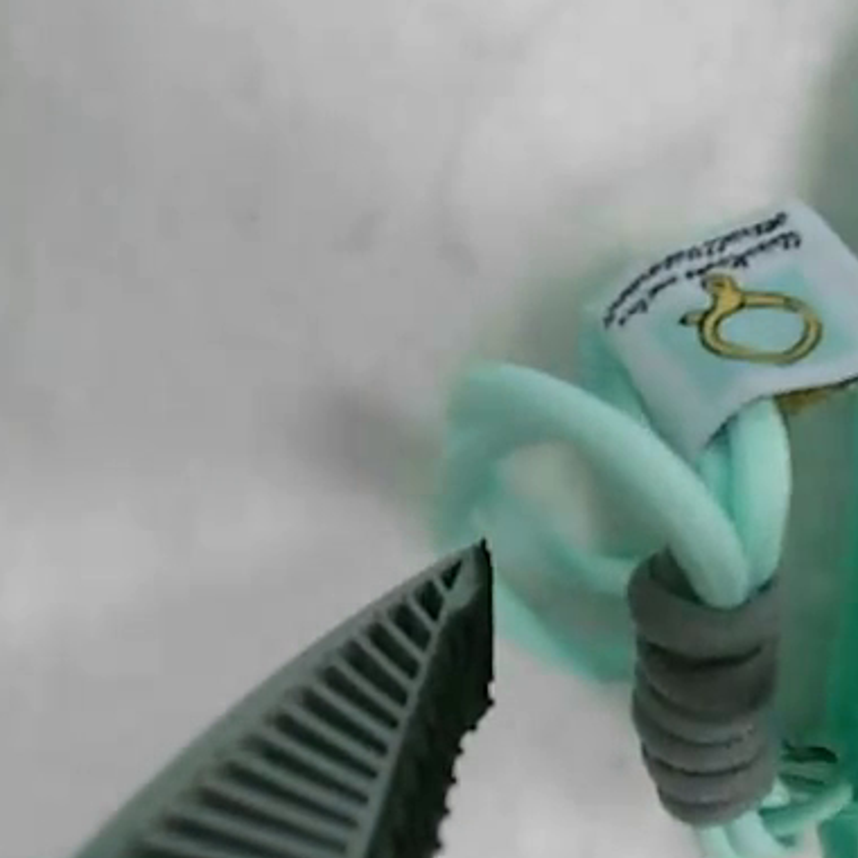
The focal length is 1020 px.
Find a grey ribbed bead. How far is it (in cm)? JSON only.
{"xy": [707, 692], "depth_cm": 9.6}
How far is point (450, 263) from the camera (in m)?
0.120
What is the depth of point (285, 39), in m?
0.112
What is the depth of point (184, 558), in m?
0.130
